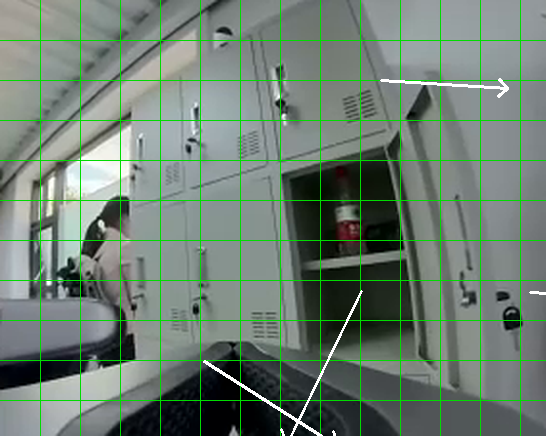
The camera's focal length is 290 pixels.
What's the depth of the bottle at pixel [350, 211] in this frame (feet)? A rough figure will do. 2 feet
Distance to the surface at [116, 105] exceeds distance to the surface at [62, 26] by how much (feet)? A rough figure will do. 2 feet
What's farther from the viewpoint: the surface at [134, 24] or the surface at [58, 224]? the surface at [58, 224]
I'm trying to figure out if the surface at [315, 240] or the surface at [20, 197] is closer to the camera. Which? the surface at [315, 240]
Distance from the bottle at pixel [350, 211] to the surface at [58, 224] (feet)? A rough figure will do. 10 feet
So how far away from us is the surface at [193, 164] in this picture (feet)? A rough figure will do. 3 feet
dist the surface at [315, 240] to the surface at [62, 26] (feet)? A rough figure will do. 7 feet
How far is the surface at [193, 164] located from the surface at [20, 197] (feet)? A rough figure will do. 12 feet
